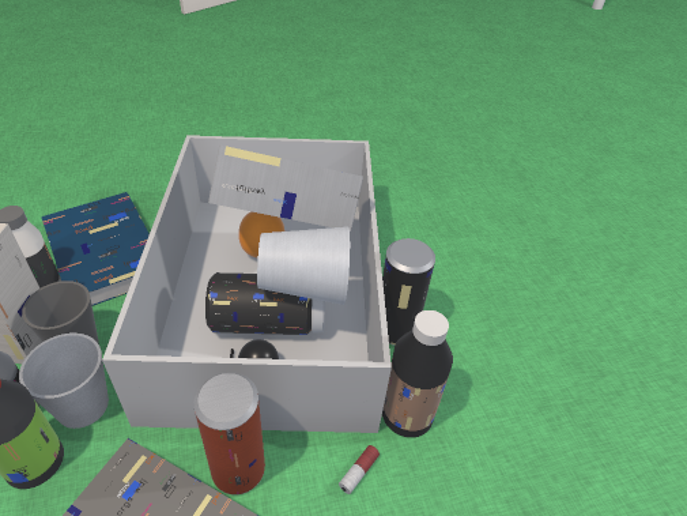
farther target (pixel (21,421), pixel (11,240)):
Pixel (11,240).
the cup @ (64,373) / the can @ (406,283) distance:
37.8 cm.
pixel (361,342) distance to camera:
64.6 cm.
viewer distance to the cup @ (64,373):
55.9 cm.
